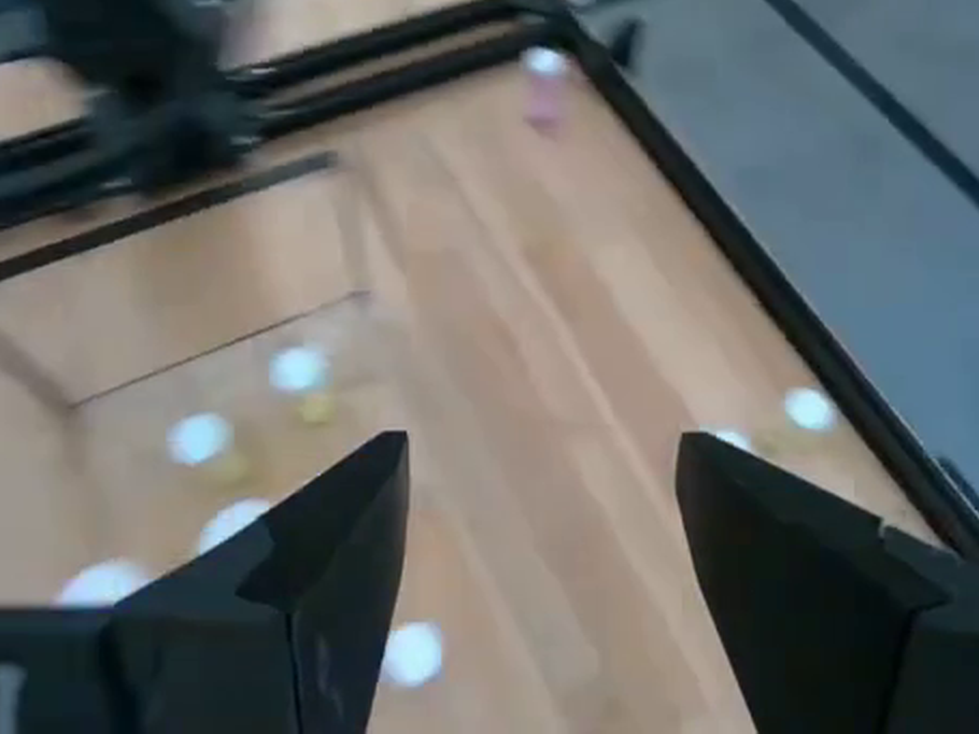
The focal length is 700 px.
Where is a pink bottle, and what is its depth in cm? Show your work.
Pixel: (545, 63)
Edge pixels: (545, 48), (545, 130)
Apparent size = 130 - 48 = 82 px
True size ≈ 7.1 cm
Depth = focal length · true size / apparent size = 700 · 7.1 / 82 = 60.6 cm
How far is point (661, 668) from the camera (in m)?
0.417
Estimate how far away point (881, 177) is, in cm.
163.1
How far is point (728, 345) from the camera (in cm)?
52.0
